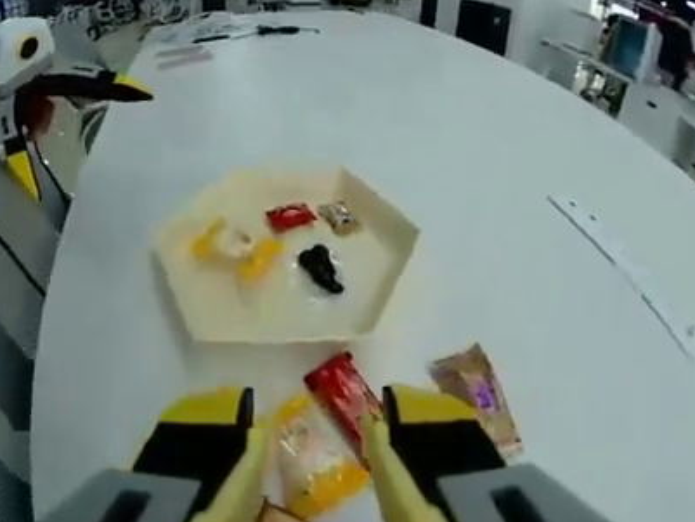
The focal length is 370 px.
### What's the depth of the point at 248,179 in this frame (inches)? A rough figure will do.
Around 14 in.

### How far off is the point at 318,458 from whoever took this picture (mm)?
Around 189 mm.

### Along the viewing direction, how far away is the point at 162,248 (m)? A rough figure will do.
Around 0.27 m.

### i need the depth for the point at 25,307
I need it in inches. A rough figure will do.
Around 9 in.

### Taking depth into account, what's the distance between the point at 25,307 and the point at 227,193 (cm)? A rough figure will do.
Around 23 cm.

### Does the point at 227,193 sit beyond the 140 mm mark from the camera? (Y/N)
Y.

